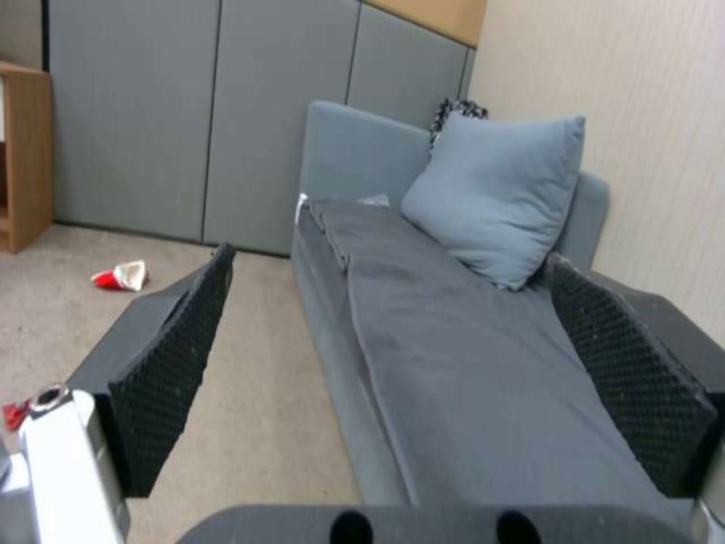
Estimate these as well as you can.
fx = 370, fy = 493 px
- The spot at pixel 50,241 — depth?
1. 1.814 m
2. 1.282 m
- 2
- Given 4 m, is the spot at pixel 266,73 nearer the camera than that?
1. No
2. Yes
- 2
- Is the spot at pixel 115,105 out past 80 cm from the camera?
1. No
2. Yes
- 2
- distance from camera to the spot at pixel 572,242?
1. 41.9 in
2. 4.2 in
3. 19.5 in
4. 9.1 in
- 1
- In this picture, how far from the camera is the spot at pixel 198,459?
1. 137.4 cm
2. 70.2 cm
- 2
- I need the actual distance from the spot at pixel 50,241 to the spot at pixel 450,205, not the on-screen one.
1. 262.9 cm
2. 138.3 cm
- 2
